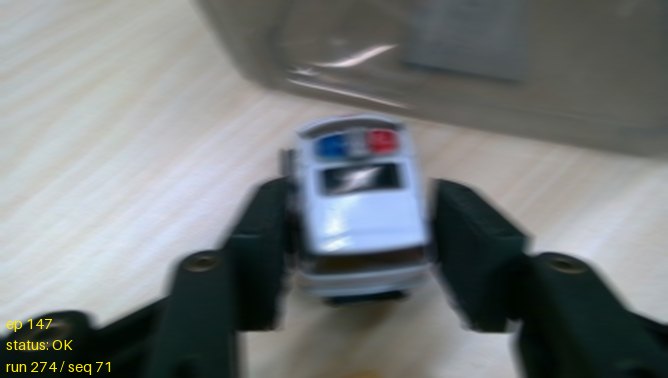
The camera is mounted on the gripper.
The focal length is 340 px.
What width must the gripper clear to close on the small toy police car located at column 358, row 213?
34 millimetres

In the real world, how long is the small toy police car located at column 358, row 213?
48 millimetres

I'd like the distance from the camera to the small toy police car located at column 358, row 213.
86 millimetres

